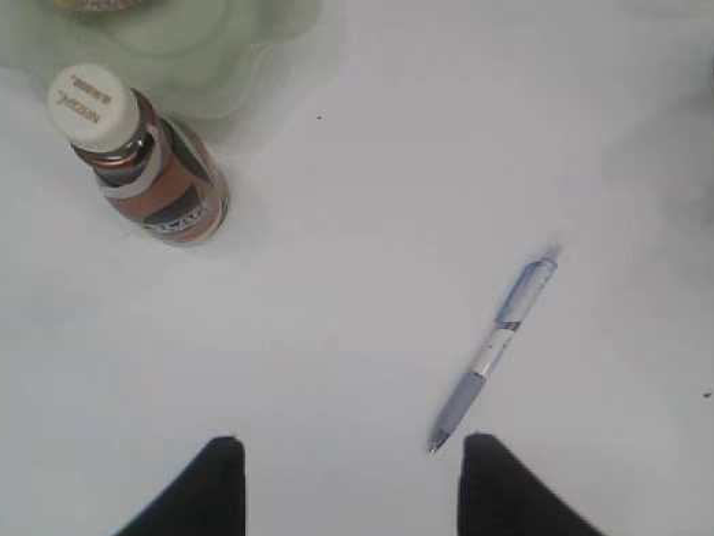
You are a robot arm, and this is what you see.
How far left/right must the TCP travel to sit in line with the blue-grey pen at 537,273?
11.6 centimeters right
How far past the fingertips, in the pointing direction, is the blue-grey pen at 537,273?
29.2 centimeters
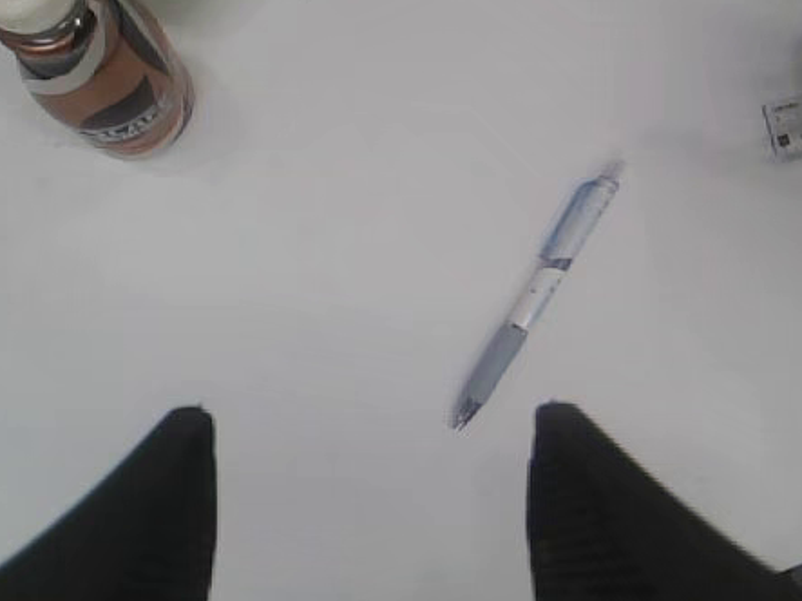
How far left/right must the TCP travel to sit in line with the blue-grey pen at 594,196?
10.8 centimeters right
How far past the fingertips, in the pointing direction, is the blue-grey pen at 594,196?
29.9 centimeters
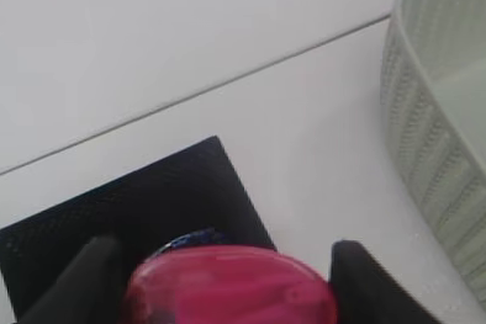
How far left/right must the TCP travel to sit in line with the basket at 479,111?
12.7 centimeters right
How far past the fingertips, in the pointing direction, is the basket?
18.5 centimeters
